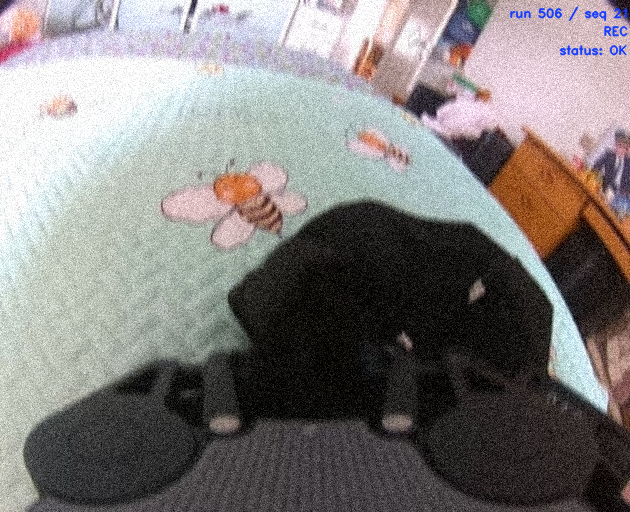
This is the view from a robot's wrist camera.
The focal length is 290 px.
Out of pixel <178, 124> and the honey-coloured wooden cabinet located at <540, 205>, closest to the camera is pixel <178, 124>.
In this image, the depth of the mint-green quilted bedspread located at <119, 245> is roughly 178 millimetres.
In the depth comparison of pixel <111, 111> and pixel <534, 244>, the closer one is pixel <111, 111>.
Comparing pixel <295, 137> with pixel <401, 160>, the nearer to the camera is pixel <295, 137>.
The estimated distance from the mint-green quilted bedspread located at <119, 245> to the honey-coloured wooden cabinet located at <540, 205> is 1268 millimetres.
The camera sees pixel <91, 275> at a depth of 155 millimetres.
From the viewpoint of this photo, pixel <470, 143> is 1242 millimetres away.
